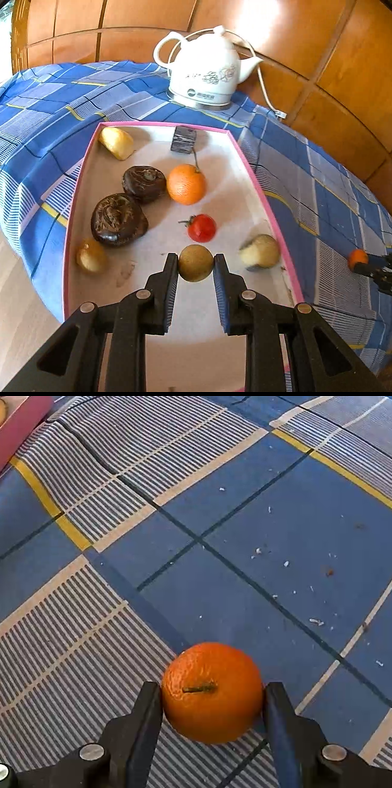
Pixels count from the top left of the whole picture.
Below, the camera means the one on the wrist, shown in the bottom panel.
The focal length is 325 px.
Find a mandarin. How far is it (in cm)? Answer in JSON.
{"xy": [212, 692], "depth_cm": 10.8}
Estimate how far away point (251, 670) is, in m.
0.12
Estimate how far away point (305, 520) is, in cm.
18.0
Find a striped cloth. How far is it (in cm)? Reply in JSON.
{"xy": [325, 531], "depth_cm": 17.7}
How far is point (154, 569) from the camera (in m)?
0.17
